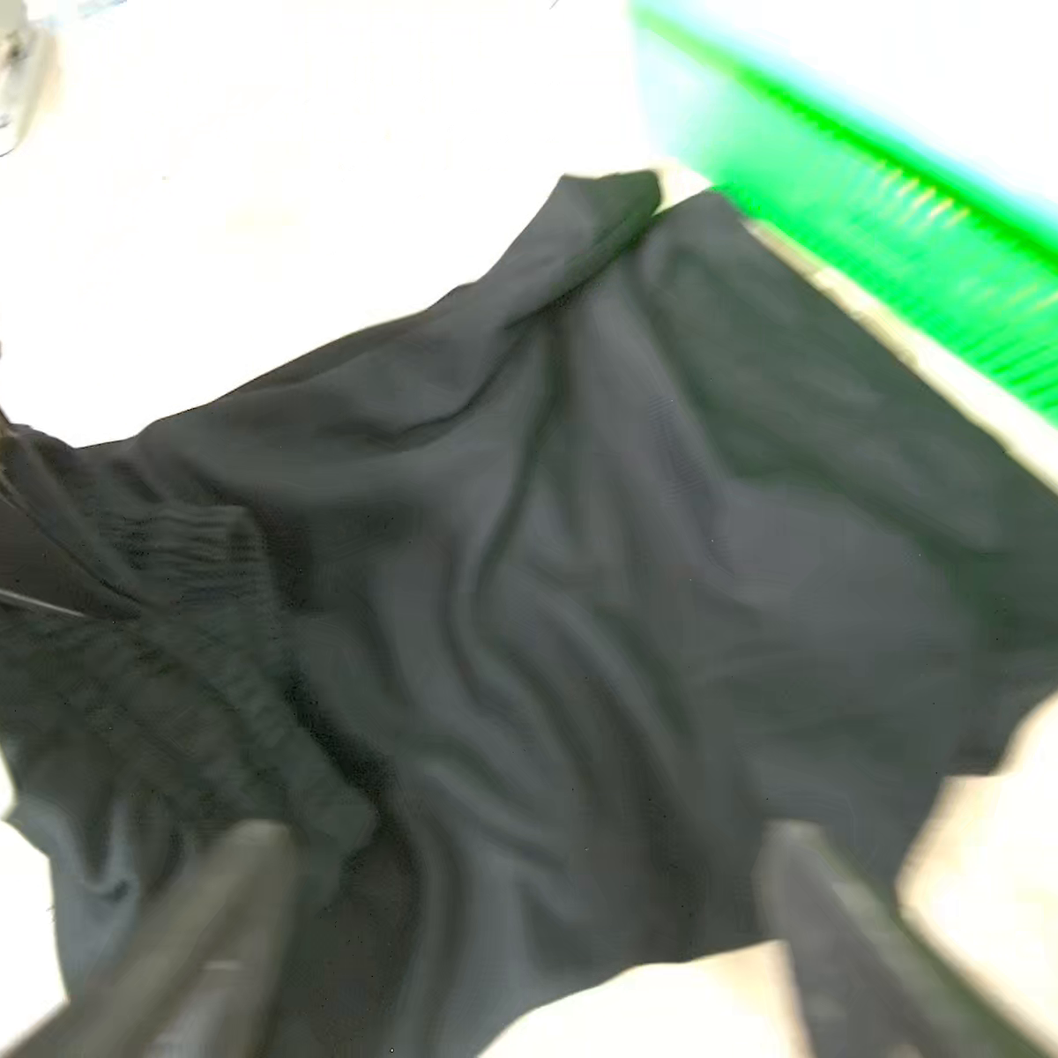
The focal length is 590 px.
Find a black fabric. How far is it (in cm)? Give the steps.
Location: (674, 589)
Opposite edges: (406, 319), (708, 951)
Span in pixels = sqrt((708 - 406)**2 + (951 - 319)**2) = 700 px
True span ~ 25.5 cm
Depth = focal length * true span / span in pixels = 590 * 25.5 / 700 = 21.5 cm
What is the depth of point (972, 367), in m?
0.264
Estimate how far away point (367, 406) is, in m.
0.256
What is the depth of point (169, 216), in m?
0.374
